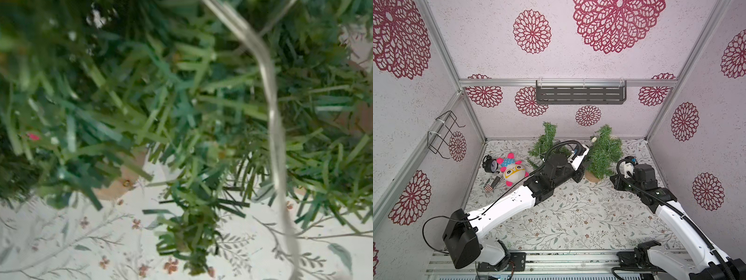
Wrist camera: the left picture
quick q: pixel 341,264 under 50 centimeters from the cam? Yep
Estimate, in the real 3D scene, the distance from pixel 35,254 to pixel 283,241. I'd say 0.336 meters.
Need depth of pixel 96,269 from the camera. Depth: 0.395 meters.
